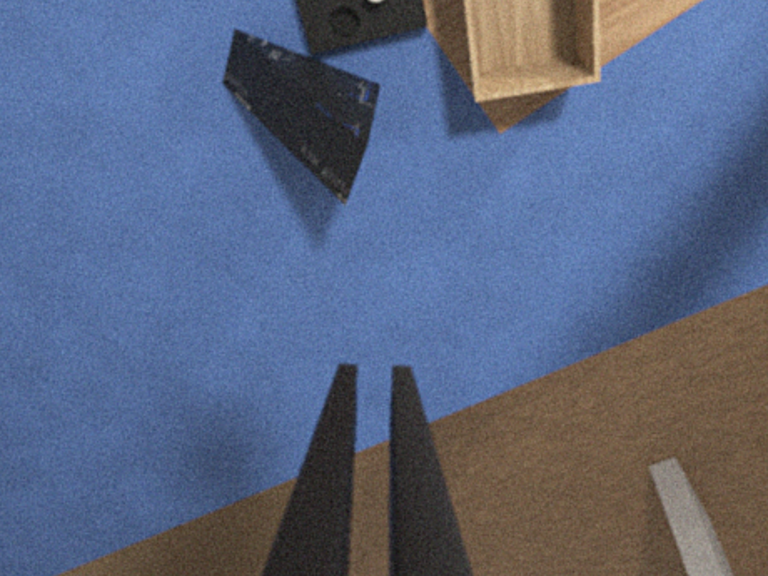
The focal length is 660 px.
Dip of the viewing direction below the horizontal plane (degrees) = 57
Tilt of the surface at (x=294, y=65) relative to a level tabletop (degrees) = 90
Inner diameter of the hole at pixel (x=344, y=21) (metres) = 0.02
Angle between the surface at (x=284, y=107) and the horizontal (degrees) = 48
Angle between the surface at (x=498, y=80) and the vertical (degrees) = 0
